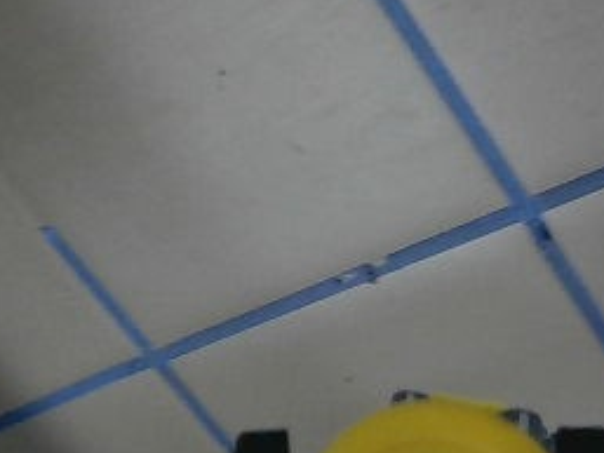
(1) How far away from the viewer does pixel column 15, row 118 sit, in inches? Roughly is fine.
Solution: 23
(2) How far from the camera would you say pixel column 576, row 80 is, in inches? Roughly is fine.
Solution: 19
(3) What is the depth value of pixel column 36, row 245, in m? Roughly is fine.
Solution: 0.63
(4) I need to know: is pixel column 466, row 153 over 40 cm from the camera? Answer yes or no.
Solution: yes
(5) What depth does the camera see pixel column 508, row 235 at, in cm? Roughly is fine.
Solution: 53
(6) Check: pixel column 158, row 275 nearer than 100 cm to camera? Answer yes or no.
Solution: yes
